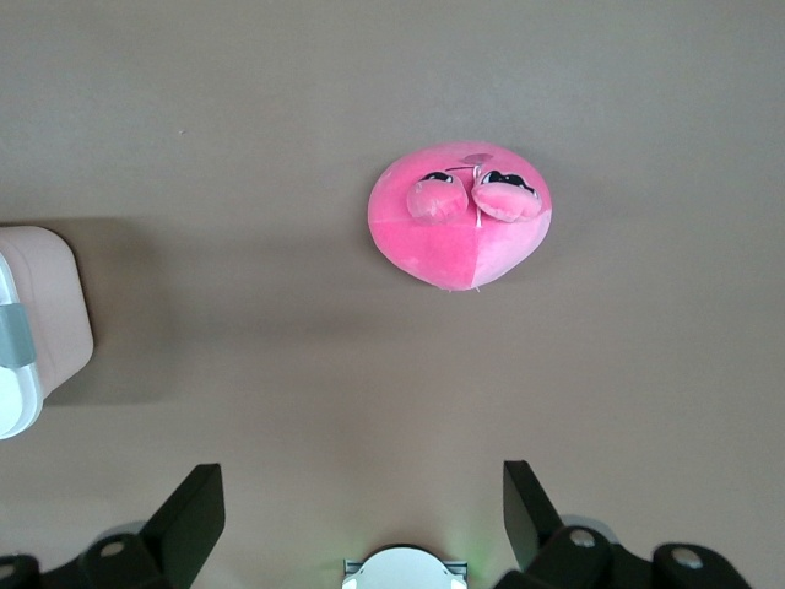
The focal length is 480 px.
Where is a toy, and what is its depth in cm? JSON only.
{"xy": [459, 211], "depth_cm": 38.5}
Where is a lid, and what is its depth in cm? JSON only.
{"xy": [20, 387], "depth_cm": 48.7}
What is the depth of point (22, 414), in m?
0.497
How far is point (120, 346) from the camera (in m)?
0.639
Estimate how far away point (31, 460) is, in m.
0.700
